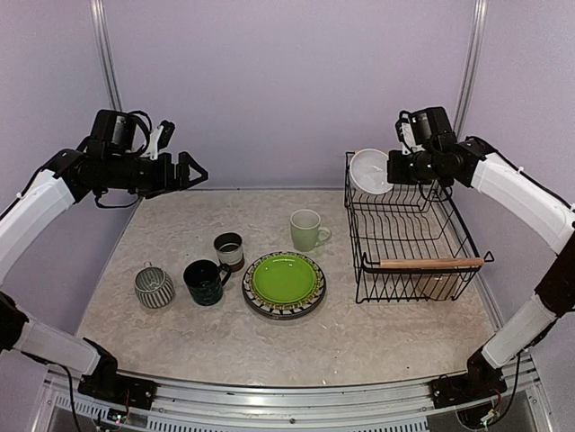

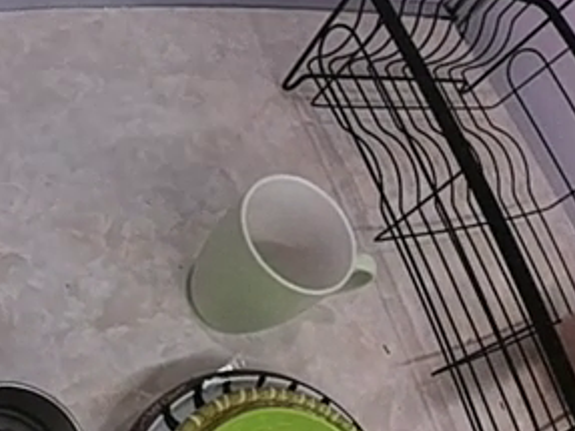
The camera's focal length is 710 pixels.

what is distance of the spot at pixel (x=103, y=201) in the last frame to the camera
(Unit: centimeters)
48.8 cm

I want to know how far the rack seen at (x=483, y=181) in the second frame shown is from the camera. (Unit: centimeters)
47.2 cm

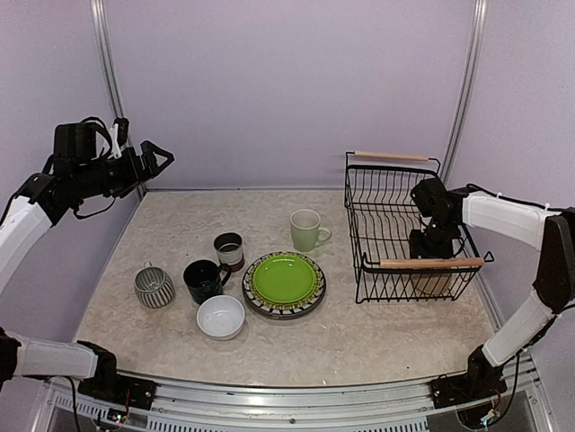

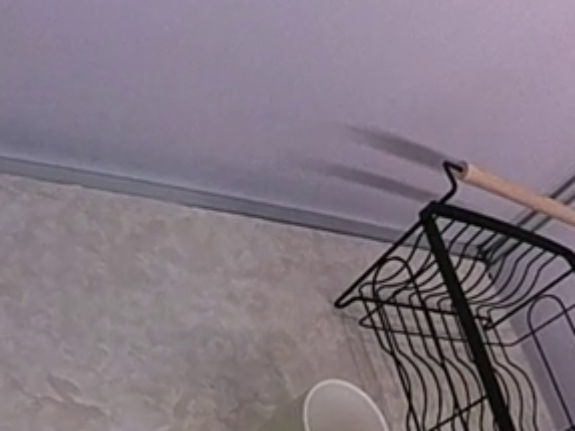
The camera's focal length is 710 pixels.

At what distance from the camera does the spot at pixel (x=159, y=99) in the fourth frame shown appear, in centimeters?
61.5 cm

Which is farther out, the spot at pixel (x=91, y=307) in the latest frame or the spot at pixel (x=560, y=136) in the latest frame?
The spot at pixel (x=560, y=136) in the latest frame

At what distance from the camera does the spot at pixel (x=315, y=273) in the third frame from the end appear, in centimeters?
45.6 cm

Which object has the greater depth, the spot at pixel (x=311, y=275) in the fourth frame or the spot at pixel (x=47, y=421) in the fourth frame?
The spot at pixel (x=311, y=275) in the fourth frame

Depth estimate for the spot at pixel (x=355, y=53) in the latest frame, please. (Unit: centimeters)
64.7 cm

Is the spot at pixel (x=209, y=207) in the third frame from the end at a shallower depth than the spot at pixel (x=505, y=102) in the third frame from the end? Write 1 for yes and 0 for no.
1

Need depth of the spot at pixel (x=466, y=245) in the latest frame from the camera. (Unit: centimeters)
96.4 cm

